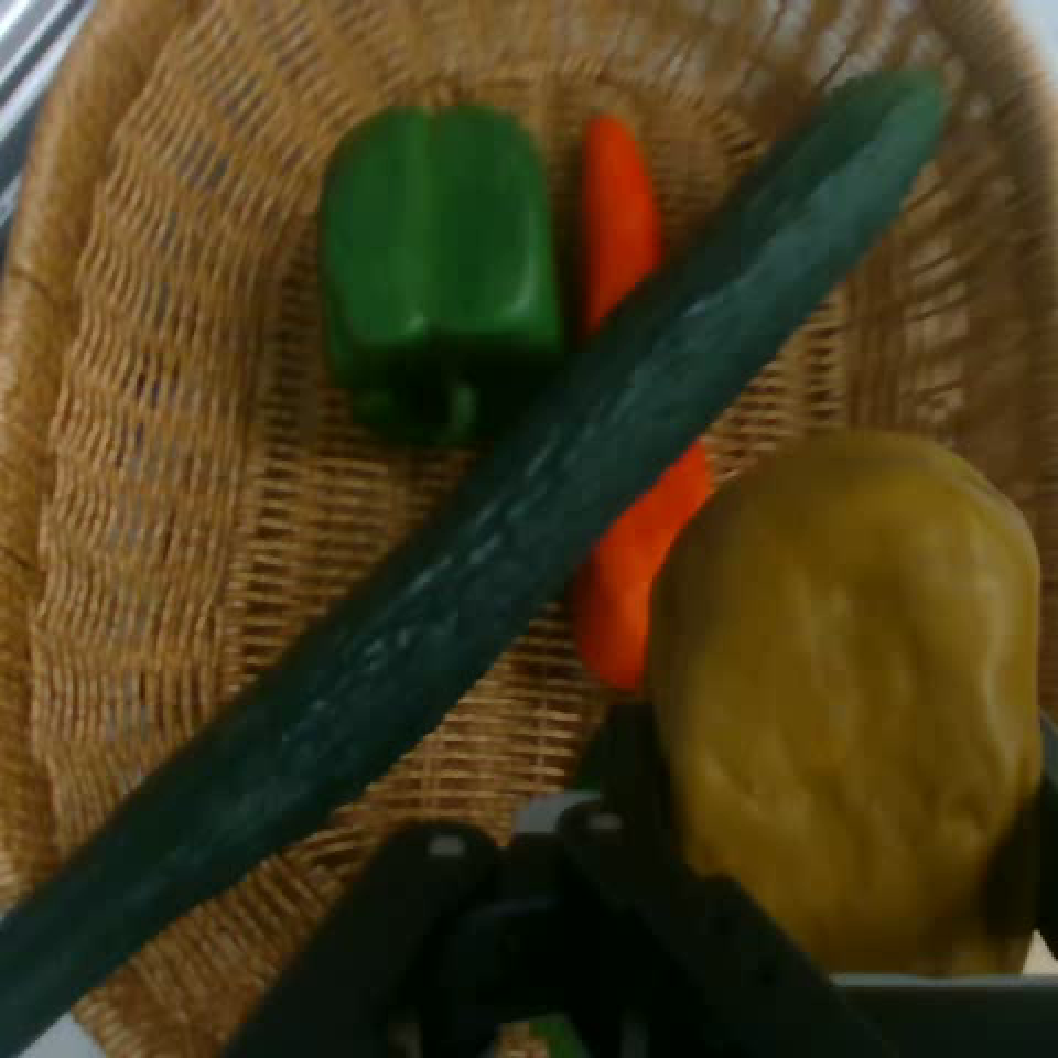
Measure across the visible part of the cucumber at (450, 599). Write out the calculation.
True size ≈ 3.3 cm
Edges: (400, 549), (502, 651)
Apparent size = √((502 − 400)² + (651 − 549)²) = 144 px
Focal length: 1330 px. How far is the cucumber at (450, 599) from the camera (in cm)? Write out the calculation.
Distance from the camera = focal length × true size ÷ apparent size = 1330 × 3.3 ÷ 144 = 30.5 cm
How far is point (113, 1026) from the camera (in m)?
0.29
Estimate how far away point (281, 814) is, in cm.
27.7
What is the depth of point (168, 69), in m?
0.38
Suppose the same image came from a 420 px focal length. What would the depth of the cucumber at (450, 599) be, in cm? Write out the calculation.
Distance from the camera = focal length × true size ÷ apparent size = 420 × 3.3 ÷ 144 = 9.6 cm
